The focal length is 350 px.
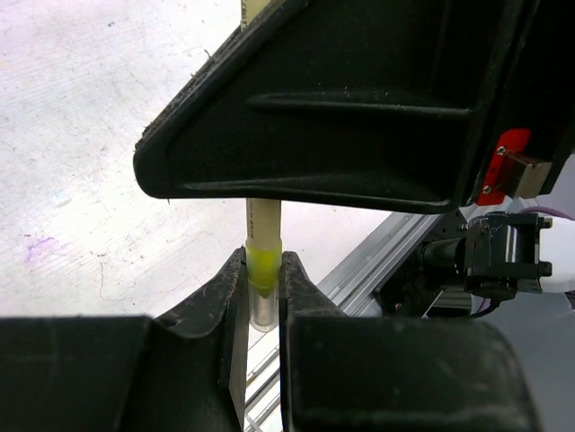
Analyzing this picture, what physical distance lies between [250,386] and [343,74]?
1.100ft

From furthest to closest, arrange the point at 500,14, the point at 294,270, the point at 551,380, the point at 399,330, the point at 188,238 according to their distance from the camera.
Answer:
1. the point at 551,380
2. the point at 188,238
3. the point at 294,270
4. the point at 500,14
5. the point at 399,330

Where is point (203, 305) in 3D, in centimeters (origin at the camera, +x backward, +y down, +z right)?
(-8.7, 2.1, -1.9)

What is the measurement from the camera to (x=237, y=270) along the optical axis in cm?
11.6

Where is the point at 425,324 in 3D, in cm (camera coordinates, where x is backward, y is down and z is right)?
(-3.3, 1.0, 1.4)

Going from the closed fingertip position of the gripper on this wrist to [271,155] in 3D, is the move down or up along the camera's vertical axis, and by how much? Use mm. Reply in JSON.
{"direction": "up", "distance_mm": 33}

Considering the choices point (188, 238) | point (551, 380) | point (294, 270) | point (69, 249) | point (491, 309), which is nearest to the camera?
point (294, 270)

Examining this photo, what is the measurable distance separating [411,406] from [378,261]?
42.4cm

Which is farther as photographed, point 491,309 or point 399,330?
point 491,309

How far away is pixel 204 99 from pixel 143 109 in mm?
300

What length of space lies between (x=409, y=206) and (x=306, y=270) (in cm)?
30.8

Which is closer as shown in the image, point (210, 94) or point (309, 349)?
point (309, 349)

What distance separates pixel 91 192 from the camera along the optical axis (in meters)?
0.311

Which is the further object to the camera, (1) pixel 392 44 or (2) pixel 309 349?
(1) pixel 392 44

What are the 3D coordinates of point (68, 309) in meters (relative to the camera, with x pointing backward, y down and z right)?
(-0.289, 0.074, -0.175)

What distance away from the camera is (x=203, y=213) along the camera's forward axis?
0.353 m

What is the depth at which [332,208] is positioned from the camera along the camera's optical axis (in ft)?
1.384

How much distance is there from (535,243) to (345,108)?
0.339m

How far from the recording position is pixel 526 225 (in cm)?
34.0

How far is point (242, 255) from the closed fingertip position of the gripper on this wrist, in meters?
0.018

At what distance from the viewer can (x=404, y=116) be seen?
8.2 cm

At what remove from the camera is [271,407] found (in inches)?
13.84

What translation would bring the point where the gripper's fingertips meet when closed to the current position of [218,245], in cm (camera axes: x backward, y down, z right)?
(-20.5, 0.9, -5.7)

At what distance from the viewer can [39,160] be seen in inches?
11.73

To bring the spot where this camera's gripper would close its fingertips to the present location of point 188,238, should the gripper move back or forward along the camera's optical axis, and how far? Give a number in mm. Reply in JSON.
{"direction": "forward", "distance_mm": 192}

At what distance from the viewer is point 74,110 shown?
317mm
